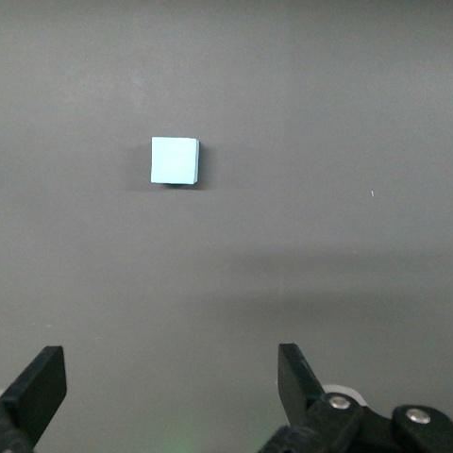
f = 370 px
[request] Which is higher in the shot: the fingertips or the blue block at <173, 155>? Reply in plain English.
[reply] In the shot, the blue block at <173, 155> appears higher than the fingertips.
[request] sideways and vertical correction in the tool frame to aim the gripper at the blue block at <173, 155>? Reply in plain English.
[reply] Move the gripper 2.1 centimetres to the left and 13.3 centimetres up.
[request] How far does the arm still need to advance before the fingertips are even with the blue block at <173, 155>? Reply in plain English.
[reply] About 32.7 centimetres along the axis.
